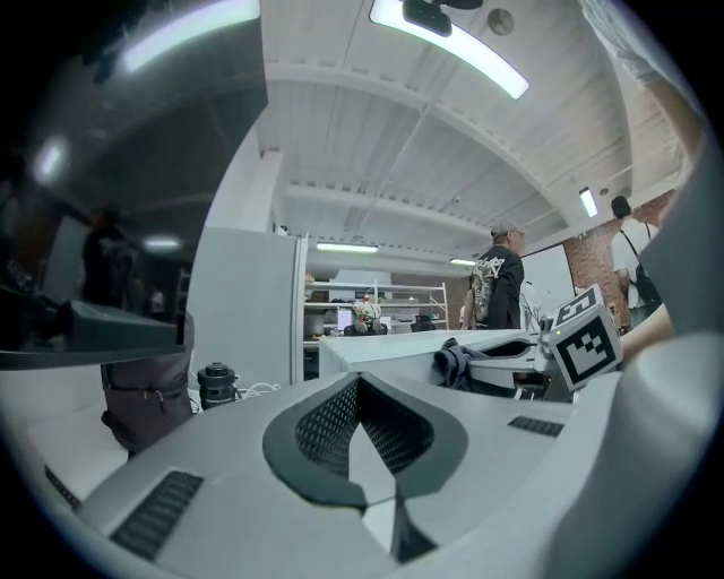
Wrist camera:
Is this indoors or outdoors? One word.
Indoors
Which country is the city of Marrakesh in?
Marrakesh is in Morocco.
Report the point-to-point distance between the point near 379,352 and the cloth near 451,365. [millimetres]
103 mm
Could you work out the distance between the point at 234,279 and the point at 395,191, in millimetres?
2477 mm
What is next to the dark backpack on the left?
A black cylindrical object is next to the dark backpack.
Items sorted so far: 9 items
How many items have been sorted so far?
9 items
Between the cloth near 451,365 and the point at 269,344, which is at greater depth?
the point at 269,344
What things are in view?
There are people, a large dark screen, a bag, a black cylindrical object, shelves, ceiling lights and a cube with black-and-white markers.
